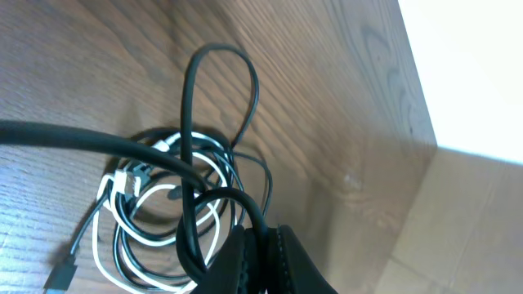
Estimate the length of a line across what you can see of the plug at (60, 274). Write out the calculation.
Actual size ≈ 1.5 cm
Opposite edges: (52, 271), (71, 280)
Apparent size = √((71 − 52)² + (280 − 271)²) = 21 px
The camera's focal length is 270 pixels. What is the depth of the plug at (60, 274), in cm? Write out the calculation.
Distance from the camera = focal length × actual size / apparent size = 270 × 1.5 / 21 = 19.3 cm
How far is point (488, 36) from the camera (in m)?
0.433
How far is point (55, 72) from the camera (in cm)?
17.0
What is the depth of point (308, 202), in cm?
42.5
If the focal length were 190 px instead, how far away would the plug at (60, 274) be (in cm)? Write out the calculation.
Distance from the camera = focal length × actual size / apparent size = 190 × 1.5 / 21 = 13.6 cm
